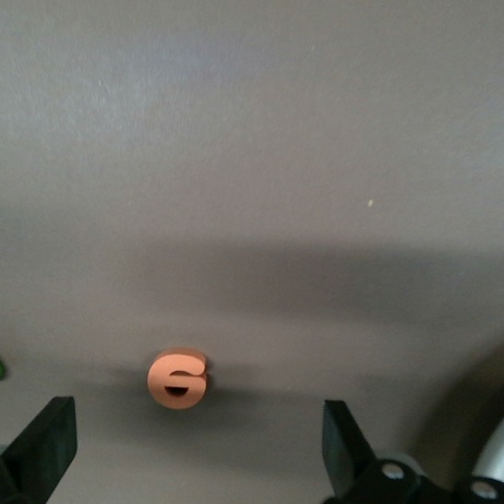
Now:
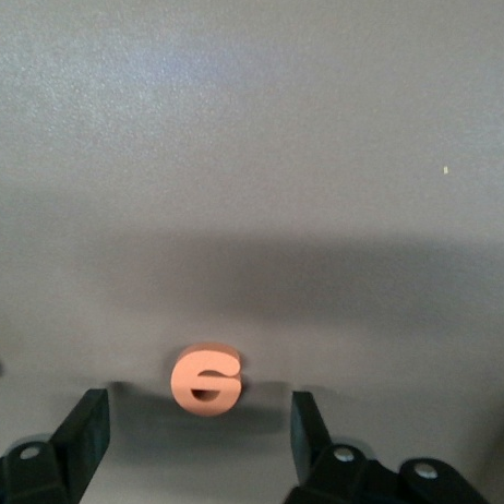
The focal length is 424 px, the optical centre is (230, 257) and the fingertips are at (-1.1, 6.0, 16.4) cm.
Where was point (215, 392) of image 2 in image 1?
[184, 389]
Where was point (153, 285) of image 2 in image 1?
[140, 294]
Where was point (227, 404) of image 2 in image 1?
[195, 398]
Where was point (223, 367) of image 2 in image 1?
[190, 368]
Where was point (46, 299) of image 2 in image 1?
[45, 312]
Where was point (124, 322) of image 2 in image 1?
[111, 329]
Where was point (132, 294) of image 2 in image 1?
[118, 305]
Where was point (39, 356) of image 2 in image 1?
[39, 360]
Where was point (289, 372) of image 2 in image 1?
[250, 368]
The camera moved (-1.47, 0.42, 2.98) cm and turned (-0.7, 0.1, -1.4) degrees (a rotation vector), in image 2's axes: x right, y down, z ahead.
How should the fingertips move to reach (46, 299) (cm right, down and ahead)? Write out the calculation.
Match in image 1: (45, 312)
Lens distortion: small
Corrected for the turn = (45, 312) rotated by (0.7, -0.1, 1.4) degrees = (43, 302)
Disparity in x = 43 - 46 = -3 px, too small to triangulate
Estimated depth: about 15.4 cm
Right of the camera = (x - centre x) * depth / focal length = (46 - 230) * 15.4 / 424 = -6.7 cm
Down from the camera = (y - centre y) * depth / focal length = (299 - 257) * 15.4 / 424 = 1.5 cm
Offset = (right, down, depth) - fingertips = (-6.7, 1.5, 15.4) - (-1.1, 6.0, 16.4) = (-5.6, -4.5, -1.0) cm
If I closed now, would that point be between the fingertips? no
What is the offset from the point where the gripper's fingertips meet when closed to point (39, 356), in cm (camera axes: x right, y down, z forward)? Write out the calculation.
Match in image 1: (39, 360)
Lens distortion: small
Corrected for the turn = (39, 360) rotated by (0.7, -0.1, 1.4) degrees = (36, 350)
Disparity in y = 350 - 356 = -6 px, too small to triangulate
Estimated depth: about 15.9 cm
Right of the camera = (x - centre x) * depth / focal length = (39 - 230) * 15.9 / 424 = -7.2 cm
Down from the camera = (y - centre y) * depth / focal length = (356 - 257) * 15.9 / 424 = 3.7 cm
Offset = (right, down, depth) - fingertips = (-7.2, 3.7, 15.9) - (-1.1, 6.0, 16.4) = (-6.1, -2.3, -0.5) cm
If I closed now, would that point be between the fingertips? no
